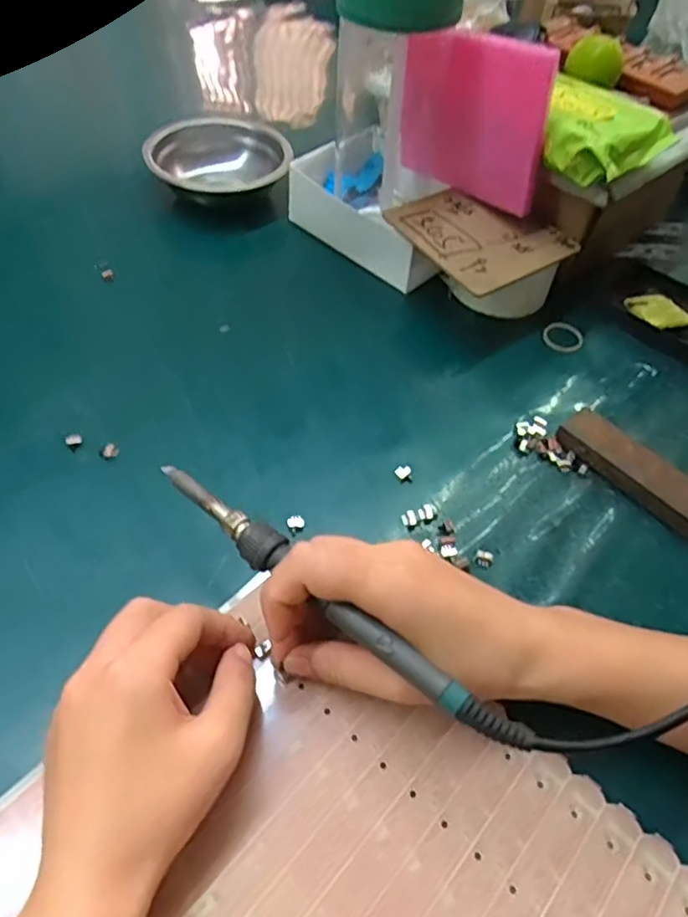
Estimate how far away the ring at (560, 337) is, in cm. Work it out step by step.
Endpoints: (541, 337), (583, 337)
Real size ~ 3.3 cm
Size in pixels = 583 - 541 = 42 px
Focal length ~ 640 px
Distance from the camera = focal length * real size / size in pixels = 640 * 3.3 / 42 = 50.3 cm
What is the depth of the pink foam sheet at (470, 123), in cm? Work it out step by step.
Endpoints: (497, 35), (466, 195)
Real size ~ 12.3 cm
Size in pixels = sqrt((497 - 466)**2 + (195 - 35)**2) = 163 px
Distance from the camera = focal length * real size / size in pixels = 640 * 12.3 / 163 = 48.3 cm
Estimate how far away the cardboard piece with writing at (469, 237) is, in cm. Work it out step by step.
Endpoints: (383, 212), (540, 271)
Real size ~ 13.0 cm
Size in pixels = sqrt((540 - 383)**2 + (271 - 212)**2) = 168 px
Distance from the camera = focal length * real size / size in pixels = 640 * 13.0 / 168 = 49.5 cm
